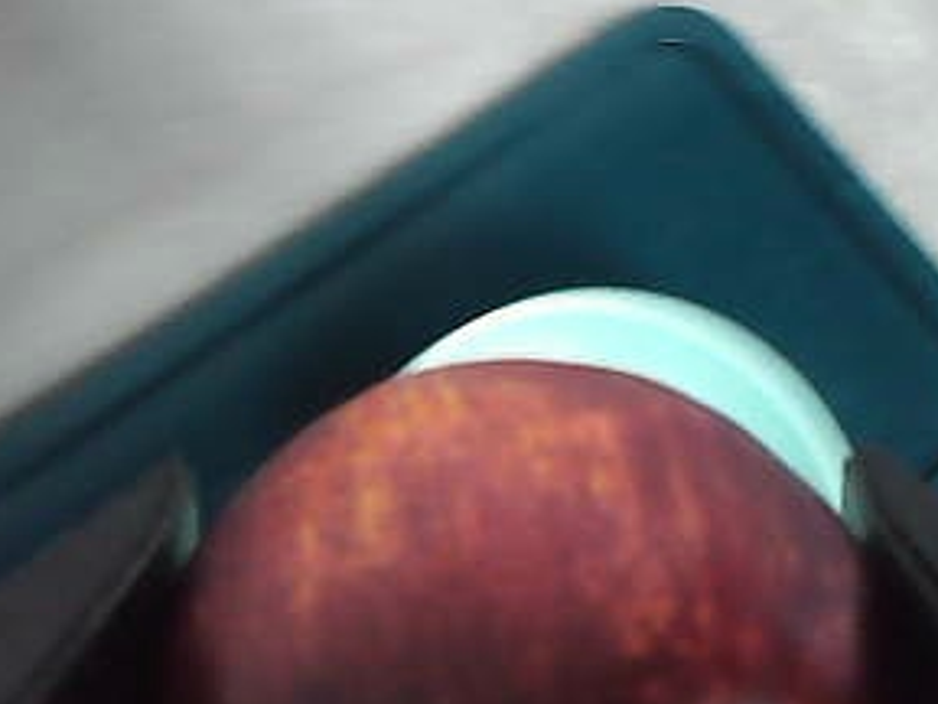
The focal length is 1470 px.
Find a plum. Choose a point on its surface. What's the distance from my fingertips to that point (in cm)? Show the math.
Where the fingertips would meet: at (538, 500), depth ≈ 12.3 cm
Plum: at (522, 633), depth ≈ 8.5 cm
Forward = object depth − fingertip depth = 8.5 − 12.3 = -3.8 cm
Right of the fingertips ≈ -0.1 cm
Down from the fingertips ≈ -0.2 cm
Distance = √(forward² + right² + down²) = √((-3.8)² + (-0.1)² + (-0.2)²) = 3.8 cm
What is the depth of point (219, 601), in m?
0.09
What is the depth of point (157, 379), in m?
0.38
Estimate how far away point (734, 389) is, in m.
0.34
